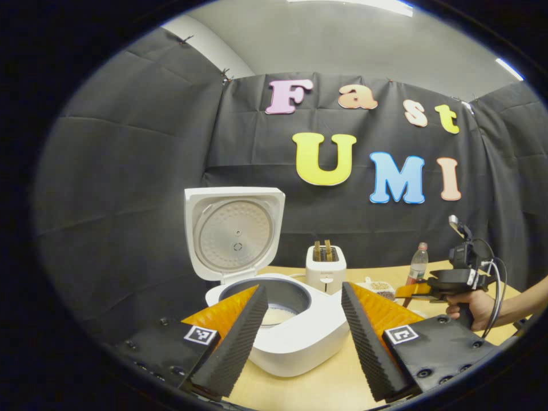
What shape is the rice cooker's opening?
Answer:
The rice cooker's opening is round.
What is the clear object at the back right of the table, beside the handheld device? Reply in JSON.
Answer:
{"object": "bottle"}
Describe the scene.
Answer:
A white rice cooker with its lid raised sits on a light wooden table, with a small white toaster and a clear bottle behind it. Dark fabric covers the walls, and colorful letters hang on the back one. Two orange and black gripper fingers reach in from the bottom, and a hand holds another device on the right.
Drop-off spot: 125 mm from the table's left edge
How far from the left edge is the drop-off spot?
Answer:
The drop-off spot is 125 mm from the table's left edge.
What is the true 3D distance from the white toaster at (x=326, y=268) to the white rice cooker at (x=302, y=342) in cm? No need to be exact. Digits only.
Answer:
34
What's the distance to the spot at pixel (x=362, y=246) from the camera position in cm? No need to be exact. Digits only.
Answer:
86
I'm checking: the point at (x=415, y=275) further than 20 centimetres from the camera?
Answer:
Yes.
